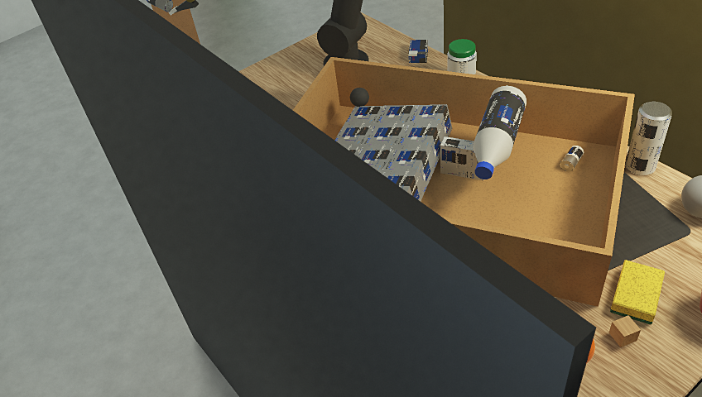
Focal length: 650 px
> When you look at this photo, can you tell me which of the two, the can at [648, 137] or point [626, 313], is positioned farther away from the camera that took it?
Farther: the can at [648, 137]
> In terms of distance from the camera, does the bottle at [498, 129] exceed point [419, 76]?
No
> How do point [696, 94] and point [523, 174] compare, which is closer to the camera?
Closer: point [523, 174]
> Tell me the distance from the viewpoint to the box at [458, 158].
About 1.20 m from the camera.
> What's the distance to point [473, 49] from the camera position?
1.38 m or so.
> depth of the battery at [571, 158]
It's about 1.20 m away.
